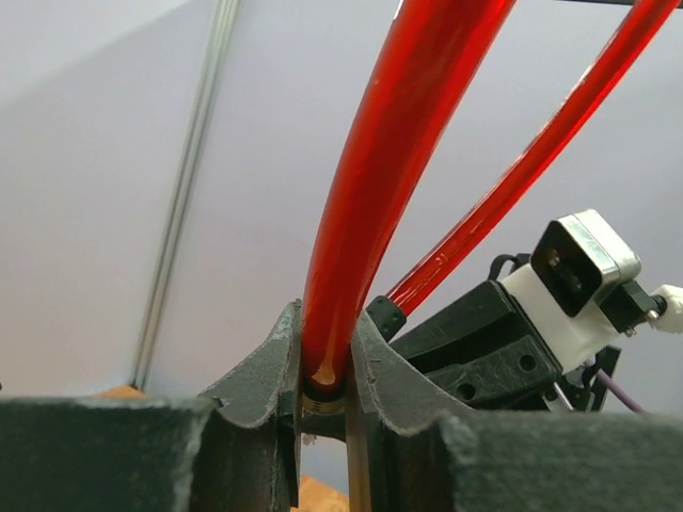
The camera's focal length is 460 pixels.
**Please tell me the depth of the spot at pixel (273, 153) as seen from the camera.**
Approximately 0.949 metres

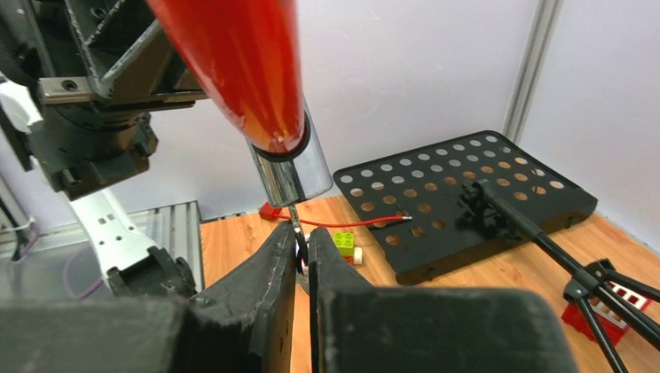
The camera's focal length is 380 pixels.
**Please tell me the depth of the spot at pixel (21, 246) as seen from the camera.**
Approximately 0.640 metres

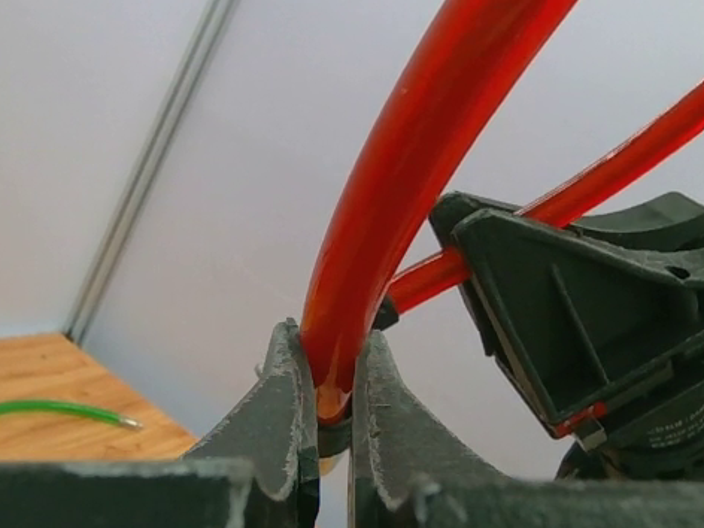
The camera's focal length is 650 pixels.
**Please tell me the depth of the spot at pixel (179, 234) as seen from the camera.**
Approximately 1.015 metres

